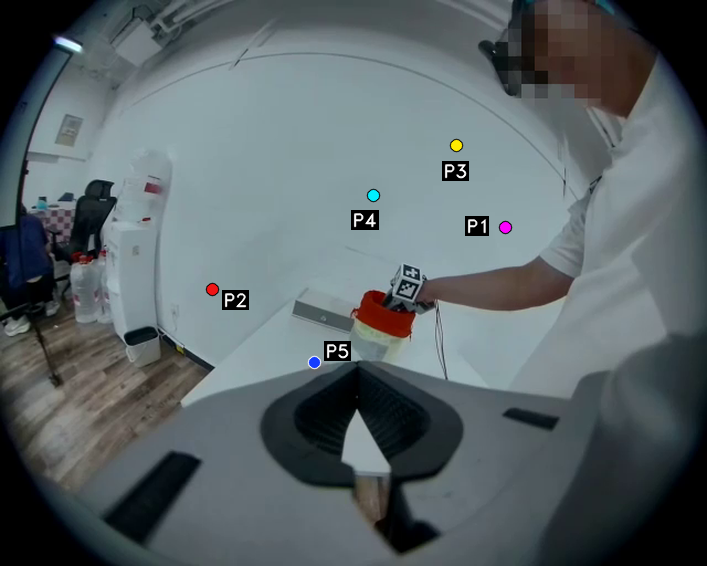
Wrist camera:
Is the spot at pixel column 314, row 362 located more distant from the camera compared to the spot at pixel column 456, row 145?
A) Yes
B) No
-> B)
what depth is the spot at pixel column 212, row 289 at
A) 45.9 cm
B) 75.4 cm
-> B)
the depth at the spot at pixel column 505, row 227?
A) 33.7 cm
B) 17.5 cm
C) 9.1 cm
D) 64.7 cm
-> D)
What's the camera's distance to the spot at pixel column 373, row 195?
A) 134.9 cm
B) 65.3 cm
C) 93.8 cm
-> B)
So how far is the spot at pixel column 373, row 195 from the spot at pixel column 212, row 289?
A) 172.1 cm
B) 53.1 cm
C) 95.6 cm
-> C)
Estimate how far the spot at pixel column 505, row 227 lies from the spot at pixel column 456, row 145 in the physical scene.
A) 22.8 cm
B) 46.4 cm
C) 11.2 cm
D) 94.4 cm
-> B)
